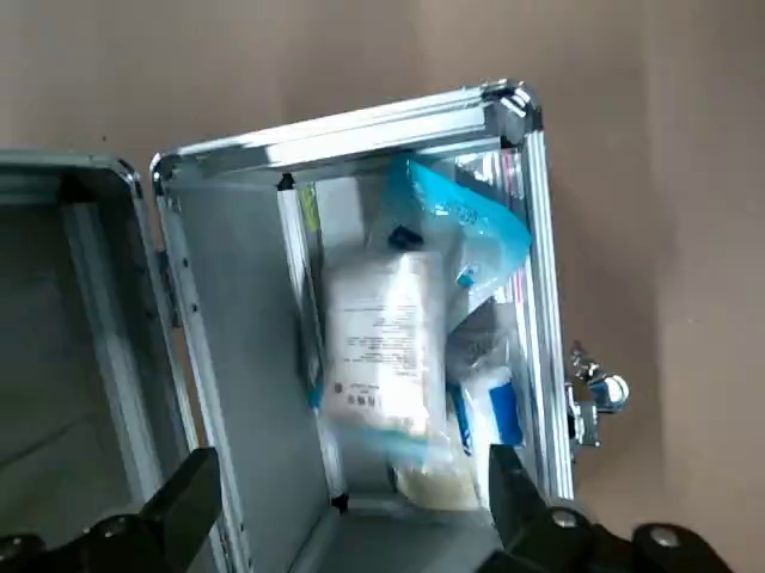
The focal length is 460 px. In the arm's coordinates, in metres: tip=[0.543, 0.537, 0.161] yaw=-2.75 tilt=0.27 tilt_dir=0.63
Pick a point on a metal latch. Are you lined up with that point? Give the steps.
Metal latch: pixel (606, 390)
Spot straight below the gripper: (416, 356)
Offset right in the picture ≈ 0.086 m
Offset up in the picture ≈ 0.009 m (as if seen from straight overhead; perspective puts the point's pixel below the landing spot)
Picture right, in the arm's axes = (cos(yaw), sin(yaw)) = (cos(-2.75), sin(-2.75)) = (-0.924, -0.382)
Picture up, in the arm's axes = (-sin(yaw), cos(yaw)) = (0.382, -0.924)
Move = offset right × picture right + offset up × picture up = 0.086 × (-0.924, -0.382) + 0.009 × (0.382, -0.924) = (-0.076, -0.041) m
Target = tip + move = (0.543, 0.537) + (-0.076, -0.041) = (0.467, 0.496) m
Length of the move = √((-0.076)² + (-0.041)²) = 0.086 m
Lined up (within 0.02 m)? 0.086 ≥ 0.02, so no
